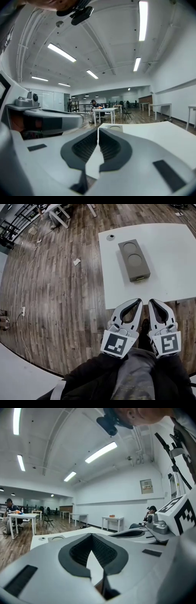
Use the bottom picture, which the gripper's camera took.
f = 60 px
Question: What's the as-the-crow-flies distance from the point at x=124, y=465 to the point at x=77, y=504?
(A) 8.46 m
(B) 17.12 m
(C) 4.18 m
(D) 34.64 m
Answer: (C) 4.18 m

Question: camera to the point at x=77, y=504 longer than camera to the point at x=123, y=521?
(A) No
(B) Yes
Answer: (B) Yes

Question: 1.4 m: is the point at x=111, y=455 farther than that from the camera?
(A) No
(B) Yes
Answer: (B) Yes

